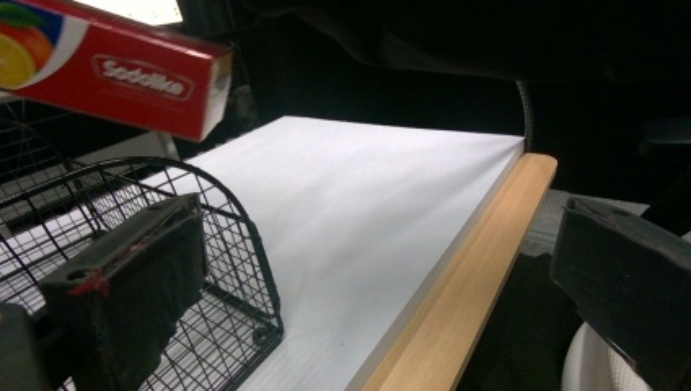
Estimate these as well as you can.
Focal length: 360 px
Prompt: what's the real distance pixel (x=620, y=320) to pixel (x=672, y=339)
Round it.
Response: Approx. 0.01 m

Prompt: what's the real distance pixel (x=193, y=118) to pixel (x=644, y=261)
Round it.
Response: Approx. 0.21 m

Prompt: From where this photo was taken, how far away is pixel (x=668, y=308)? Round it.
Response: Approx. 0.06 m

Prompt: Estimate the camera's range to pixel (x=672, y=339). Round it.
Response: Approx. 0.06 m

Prompt: Give the depth of pixel (x=644, y=261) relative to the camera. Round it.
Response: Approx. 0.06 m

Prompt: What's the distance to pixel (x=659, y=311) from the camera position? Round it.
Response: Approx. 0.06 m

